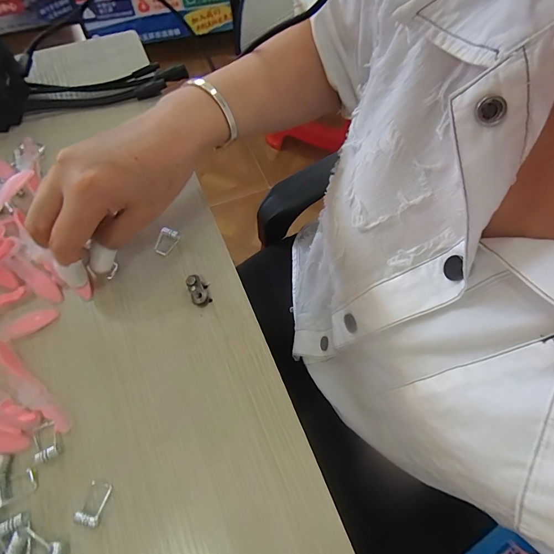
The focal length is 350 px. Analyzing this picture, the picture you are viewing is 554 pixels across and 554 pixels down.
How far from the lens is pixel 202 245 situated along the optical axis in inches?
11.45

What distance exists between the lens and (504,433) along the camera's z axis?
0.17 metres

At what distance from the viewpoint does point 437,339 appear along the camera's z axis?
7.94 inches

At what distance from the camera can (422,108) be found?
0.634ft

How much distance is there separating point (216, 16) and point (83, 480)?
1637 millimetres

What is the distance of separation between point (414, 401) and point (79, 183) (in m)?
0.24

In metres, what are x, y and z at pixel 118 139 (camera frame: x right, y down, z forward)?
(-0.102, -0.088, 0.221)

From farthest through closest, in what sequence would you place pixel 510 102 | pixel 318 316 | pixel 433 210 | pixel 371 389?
pixel 318 316 → pixel 371 389 → pixel 433 210 → pixel 510 102

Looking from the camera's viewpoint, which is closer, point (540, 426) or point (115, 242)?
point (540, 426)

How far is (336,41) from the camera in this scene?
28.6 centimetres

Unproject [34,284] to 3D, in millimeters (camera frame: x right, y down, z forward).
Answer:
(-186, 6, 264)

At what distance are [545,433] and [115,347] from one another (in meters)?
0.26

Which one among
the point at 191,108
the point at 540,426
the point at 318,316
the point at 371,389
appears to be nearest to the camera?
the point at 540,426

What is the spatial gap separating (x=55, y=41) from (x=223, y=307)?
1.77m

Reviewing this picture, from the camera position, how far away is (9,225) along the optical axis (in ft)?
0.92

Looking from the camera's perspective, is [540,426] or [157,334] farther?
[157,334]

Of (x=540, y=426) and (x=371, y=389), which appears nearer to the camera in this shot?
(x=540, y=426)

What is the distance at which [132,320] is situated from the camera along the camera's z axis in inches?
10.20

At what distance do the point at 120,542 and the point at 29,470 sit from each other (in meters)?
0.07

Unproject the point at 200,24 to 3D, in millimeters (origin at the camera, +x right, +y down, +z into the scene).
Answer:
(-302, -1003, 1372)

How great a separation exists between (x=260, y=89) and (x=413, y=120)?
0.474ft

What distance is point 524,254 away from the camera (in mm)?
161

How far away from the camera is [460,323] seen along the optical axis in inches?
7.62
